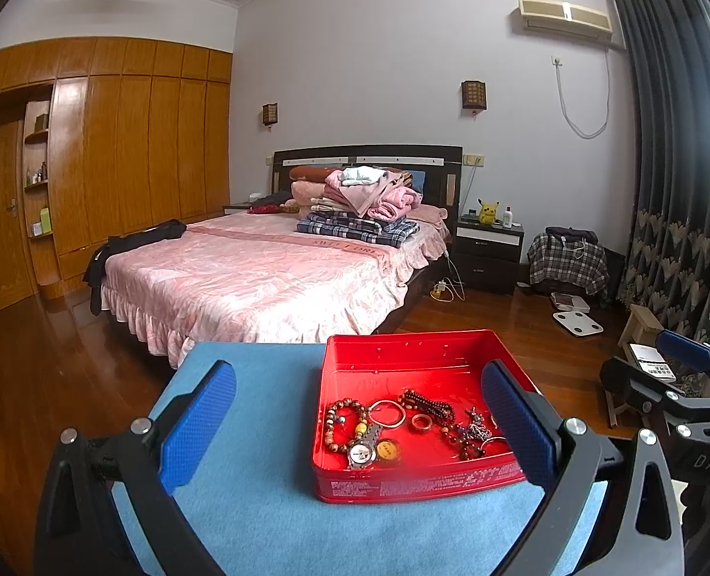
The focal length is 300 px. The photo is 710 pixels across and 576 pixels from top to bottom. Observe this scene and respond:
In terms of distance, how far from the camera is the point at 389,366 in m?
0.442

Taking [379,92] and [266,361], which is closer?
[266,361]

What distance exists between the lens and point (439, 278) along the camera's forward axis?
2.083 metres

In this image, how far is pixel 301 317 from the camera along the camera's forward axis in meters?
0.824

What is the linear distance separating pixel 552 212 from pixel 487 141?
0.763 metres

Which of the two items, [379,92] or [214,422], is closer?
[214,422]

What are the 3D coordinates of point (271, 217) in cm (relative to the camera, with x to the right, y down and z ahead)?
(-62.1, -52.3, 214.4)

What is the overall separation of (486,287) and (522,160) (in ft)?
3.449

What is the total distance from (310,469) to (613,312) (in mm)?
2363

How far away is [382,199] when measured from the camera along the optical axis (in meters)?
1.372

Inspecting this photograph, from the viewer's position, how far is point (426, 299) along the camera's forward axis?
6.310 feet

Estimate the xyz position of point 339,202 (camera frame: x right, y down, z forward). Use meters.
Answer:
(-0.077, -0.427, 1.470)

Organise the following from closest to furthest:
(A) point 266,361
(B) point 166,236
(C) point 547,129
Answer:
(A) point 266,361
(B) point 166,236
(C) point 547,129

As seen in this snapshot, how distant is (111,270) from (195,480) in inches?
58.00

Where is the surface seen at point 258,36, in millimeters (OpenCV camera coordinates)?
(-1186, -3023, 2551)

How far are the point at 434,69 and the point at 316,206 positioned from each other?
168.6 cm

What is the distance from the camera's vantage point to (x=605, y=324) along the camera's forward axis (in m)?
1.473

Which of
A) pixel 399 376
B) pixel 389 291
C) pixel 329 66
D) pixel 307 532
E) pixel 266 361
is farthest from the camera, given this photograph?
pixel 329 66

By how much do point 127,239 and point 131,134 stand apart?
5.716 feet

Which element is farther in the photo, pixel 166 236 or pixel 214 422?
pixel 166 236

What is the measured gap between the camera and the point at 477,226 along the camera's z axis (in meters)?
1.905

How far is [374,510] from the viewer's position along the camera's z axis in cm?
23.3

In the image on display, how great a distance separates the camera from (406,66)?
2.058 metres
